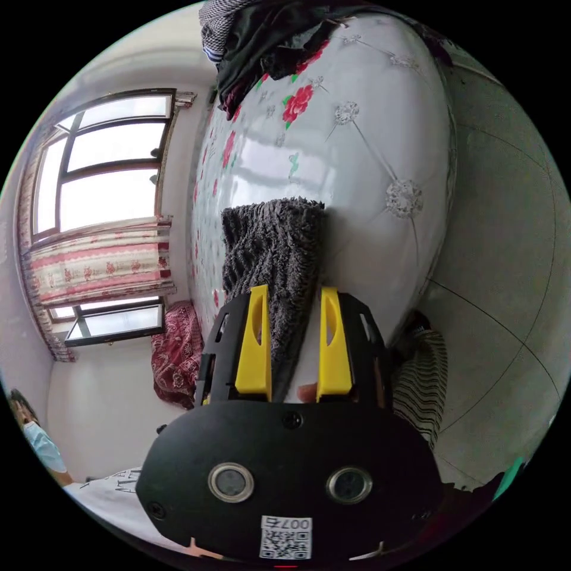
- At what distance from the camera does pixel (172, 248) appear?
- I'd estimate 59.1 inches.
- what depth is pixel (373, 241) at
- Roughly 4.8 inches from the viewpoint.
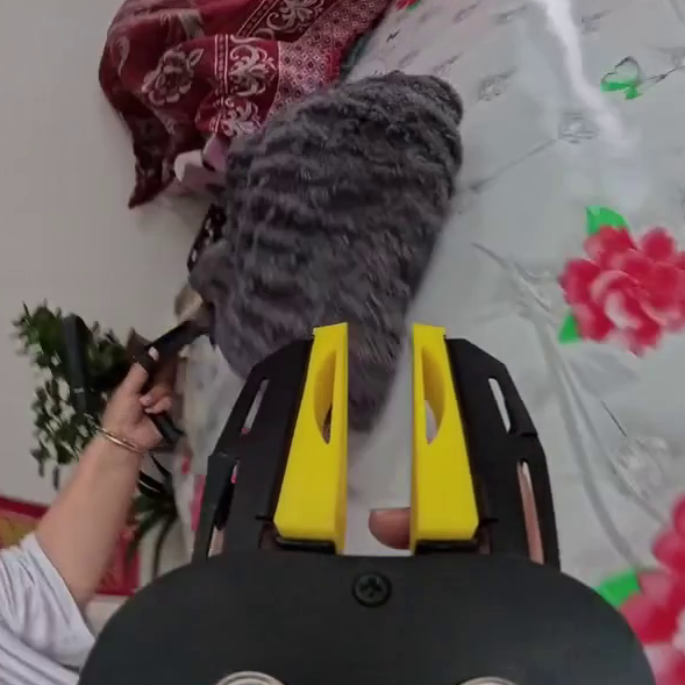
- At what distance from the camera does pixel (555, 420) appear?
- I'd estimate 6.0 inches.
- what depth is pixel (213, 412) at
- Roughly 24.3 inches from the viewpoint.
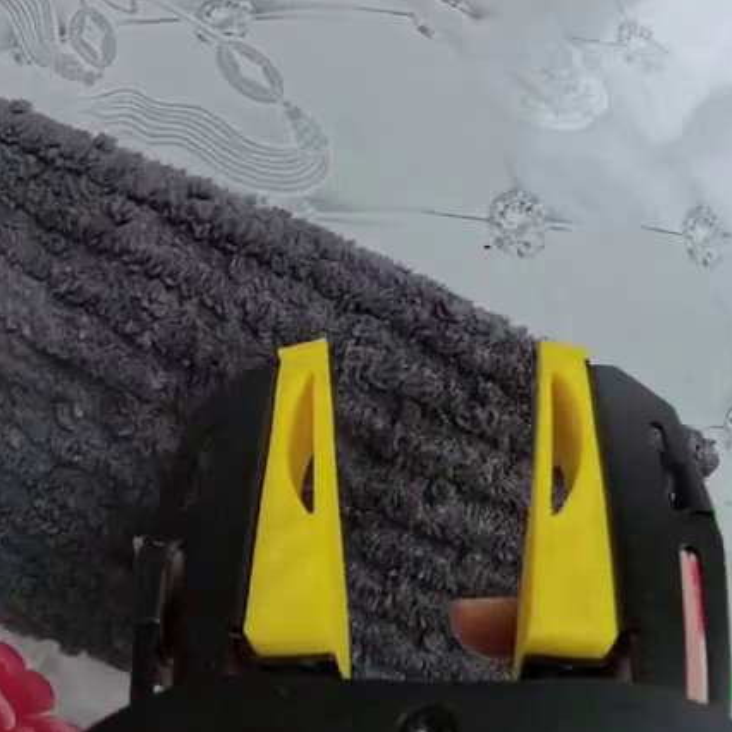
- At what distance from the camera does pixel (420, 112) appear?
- I'd estimate 8.0 inches.
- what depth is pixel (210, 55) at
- Roughly 7.8 inches from the viewpoint.
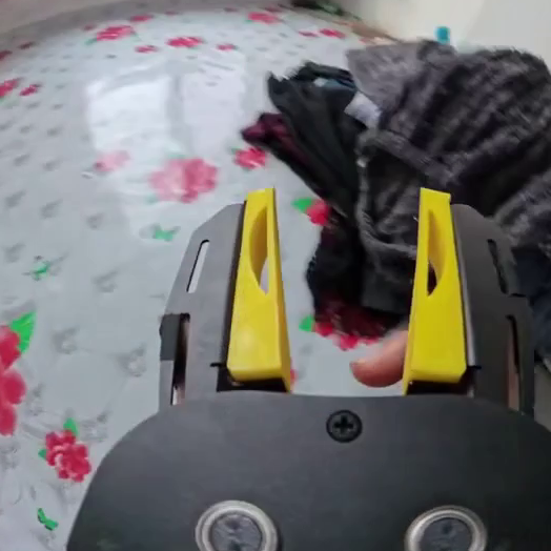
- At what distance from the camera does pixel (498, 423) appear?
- I'd estimate 1.8 inches.
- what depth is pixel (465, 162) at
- Roughly 10.1 inches from the viewpoint.
